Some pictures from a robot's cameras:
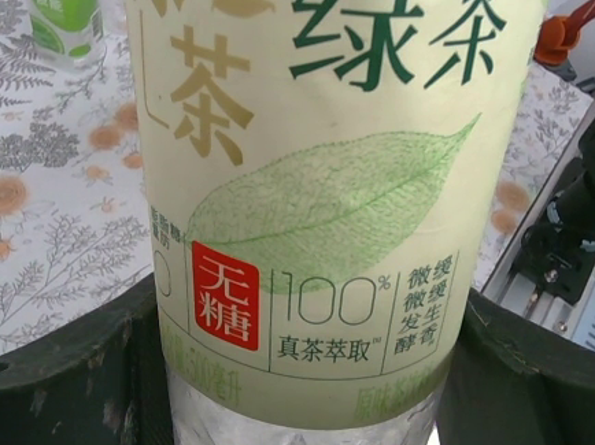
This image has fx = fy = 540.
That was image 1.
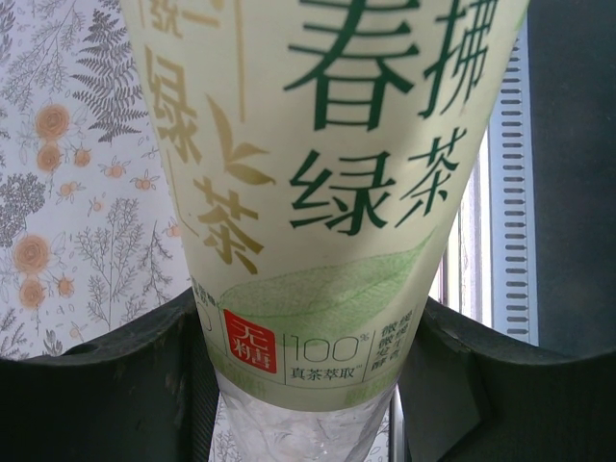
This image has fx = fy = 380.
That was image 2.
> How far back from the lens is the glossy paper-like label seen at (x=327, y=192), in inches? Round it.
~2 in
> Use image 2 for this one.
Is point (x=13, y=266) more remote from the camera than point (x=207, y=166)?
yes
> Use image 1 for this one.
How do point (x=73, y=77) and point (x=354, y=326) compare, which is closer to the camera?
point (x=354, y=326)
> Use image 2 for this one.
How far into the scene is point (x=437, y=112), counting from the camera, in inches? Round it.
~2 in
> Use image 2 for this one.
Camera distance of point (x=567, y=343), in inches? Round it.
~13 in
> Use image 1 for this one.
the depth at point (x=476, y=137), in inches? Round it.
~3 in
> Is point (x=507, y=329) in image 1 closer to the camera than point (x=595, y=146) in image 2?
yes
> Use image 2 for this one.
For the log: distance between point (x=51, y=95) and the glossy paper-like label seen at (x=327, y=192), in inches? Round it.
~19 in
